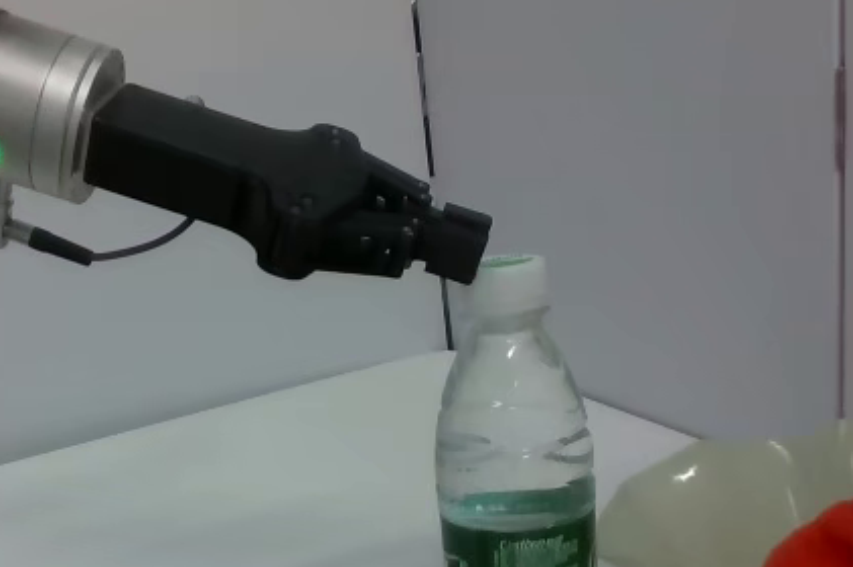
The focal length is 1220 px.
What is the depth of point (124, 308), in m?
0.900
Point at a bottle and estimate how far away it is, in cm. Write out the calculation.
Location: (513, 452)
Opposite edges: (439, 491), (593, 483)
Span in pixels = √((593 − 439)² + (491 − 483)²) = 154 px
Physical span ≈ 5.9 cm
Distance from the camera = focal length × physical span / span in pixels = 1220 × 5.9 / 154 = 46.7 cm
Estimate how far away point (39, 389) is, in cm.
89.8
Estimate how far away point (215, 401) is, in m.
0.947
